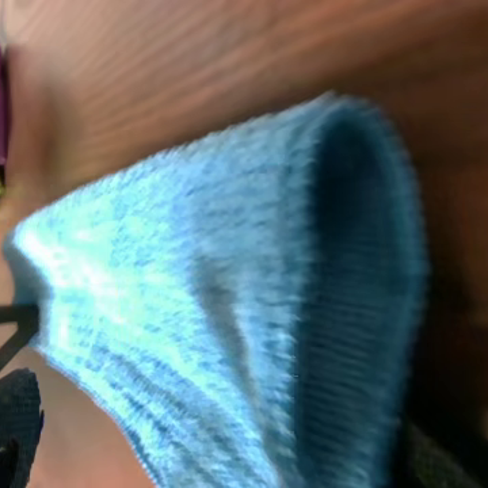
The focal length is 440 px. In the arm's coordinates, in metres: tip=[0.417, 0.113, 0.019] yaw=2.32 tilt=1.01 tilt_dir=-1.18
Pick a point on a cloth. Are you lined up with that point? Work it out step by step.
Cloth: at (221, 271)
Spot straight below the gripper: (225, 394)
Offset right in the image ≈ 0.002 m
Offset up in the image ≈ 0.028 m
Image right, in the arm's axes = (cos(yaw), sin(yaw)) = (cos(2.32), sin(2.32)) = (-0.681, 0.732)
Image up, in the arm's axes = (-sin(yaw), cos(yaw)) = (-0.732, -0.681)
Move = offset right × image right + offset up × image up = 0.002 × (-0.681, 0.732) + 0.028 × (-0.732, -0.681) = (-0.022, -0.018) m
Target = tip + move = (0.417, 0.113) + (-0.022, -0.018) = (0.395, 0.095) m
Length of the move = √((-0.022)² + (-0.018)²) = 0.028 m
Lined up (within 0.02 m)? 0.028 ≥ 0.02, so no
